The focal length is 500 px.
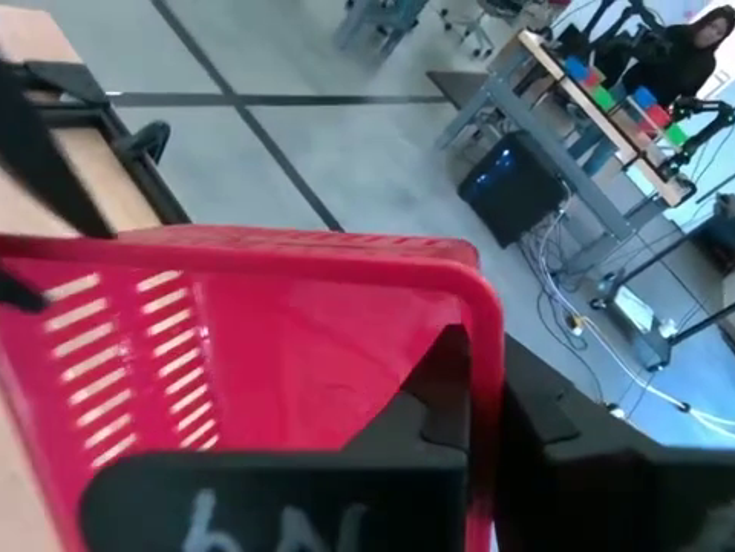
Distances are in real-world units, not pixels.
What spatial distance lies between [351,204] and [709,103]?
2077mm

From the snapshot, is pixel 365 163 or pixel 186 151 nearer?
pixel 186 151

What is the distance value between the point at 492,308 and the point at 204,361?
133 millimetres

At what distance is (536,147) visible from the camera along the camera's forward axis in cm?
254.4

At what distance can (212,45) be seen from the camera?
7.664 ft

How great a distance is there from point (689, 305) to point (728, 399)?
25.97 inches

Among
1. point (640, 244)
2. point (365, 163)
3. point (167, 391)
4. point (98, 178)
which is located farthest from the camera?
point (640, 244)

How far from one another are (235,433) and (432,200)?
2496 millimetres

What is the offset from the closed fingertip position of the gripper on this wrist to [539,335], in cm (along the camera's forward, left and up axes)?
(220.6, -80.6, -26.4)

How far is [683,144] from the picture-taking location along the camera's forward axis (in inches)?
100.71

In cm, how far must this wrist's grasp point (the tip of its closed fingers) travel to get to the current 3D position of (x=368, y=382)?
7.0

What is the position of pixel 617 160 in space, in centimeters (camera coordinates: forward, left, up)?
(268.0, -141.4, 65.4)

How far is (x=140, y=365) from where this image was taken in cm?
16.1

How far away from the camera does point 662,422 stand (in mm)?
2373

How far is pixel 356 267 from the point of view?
8.5 cm

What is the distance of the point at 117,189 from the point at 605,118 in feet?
8.169

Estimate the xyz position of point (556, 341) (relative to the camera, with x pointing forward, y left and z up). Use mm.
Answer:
(2367, -930, -320)

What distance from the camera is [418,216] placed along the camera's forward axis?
2439 millimetres

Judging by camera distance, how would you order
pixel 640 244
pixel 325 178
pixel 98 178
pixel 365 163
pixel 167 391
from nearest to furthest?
pixel 167 391, pixel 98 178, pixel 325 178, pixel 365 163, pixel 640 244

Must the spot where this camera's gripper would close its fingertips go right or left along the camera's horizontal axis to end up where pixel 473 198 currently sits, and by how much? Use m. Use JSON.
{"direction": "right", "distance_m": 0.575}

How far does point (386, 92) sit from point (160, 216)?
9.248 feet

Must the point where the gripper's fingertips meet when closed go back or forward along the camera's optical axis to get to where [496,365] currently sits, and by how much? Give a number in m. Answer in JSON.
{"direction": "back", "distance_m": 0.029}

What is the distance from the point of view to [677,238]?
2.988m

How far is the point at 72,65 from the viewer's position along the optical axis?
1.904 feet

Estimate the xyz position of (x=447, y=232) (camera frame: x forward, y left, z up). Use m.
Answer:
(2.507, -0.412, 0.223)

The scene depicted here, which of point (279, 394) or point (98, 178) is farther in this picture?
point (98, 178)
